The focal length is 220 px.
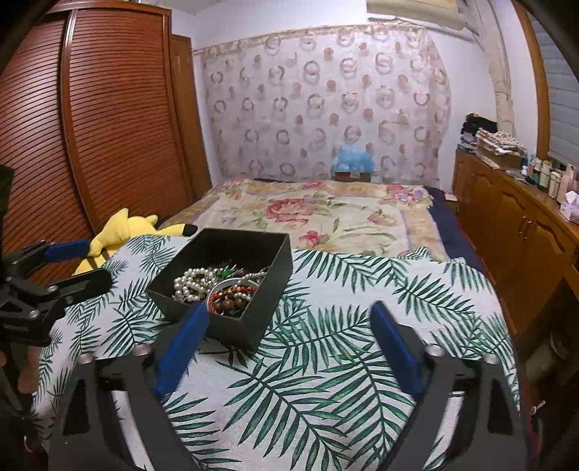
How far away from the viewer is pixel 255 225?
1021mm

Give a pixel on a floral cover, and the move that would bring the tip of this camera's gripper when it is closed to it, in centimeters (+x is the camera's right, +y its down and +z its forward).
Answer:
[318,214], offset (14.5, -18.1, 93.3)

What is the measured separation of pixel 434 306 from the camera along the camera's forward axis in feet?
0.689

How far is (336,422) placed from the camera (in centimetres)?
13.4

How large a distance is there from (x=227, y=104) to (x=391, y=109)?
60.70 inches

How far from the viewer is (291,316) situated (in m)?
0.233

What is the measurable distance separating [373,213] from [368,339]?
35.59 inches

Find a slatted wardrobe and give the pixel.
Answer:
(101, 126)

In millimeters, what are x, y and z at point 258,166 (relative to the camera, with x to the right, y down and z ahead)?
(-303, -790, 2148)

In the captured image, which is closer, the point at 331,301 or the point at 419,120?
the point at 331,301

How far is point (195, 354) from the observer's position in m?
0.199

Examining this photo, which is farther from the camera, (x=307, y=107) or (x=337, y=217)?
(x=307, y=107)

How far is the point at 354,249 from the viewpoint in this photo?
2.588 feet

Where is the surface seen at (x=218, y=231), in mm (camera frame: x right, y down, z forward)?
(-95, -17, 292)

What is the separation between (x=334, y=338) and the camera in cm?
20.4

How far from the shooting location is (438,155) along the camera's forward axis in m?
1.564

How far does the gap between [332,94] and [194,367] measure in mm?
2057

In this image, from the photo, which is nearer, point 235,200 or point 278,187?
point 235,200

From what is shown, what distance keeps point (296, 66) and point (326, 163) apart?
0.982m
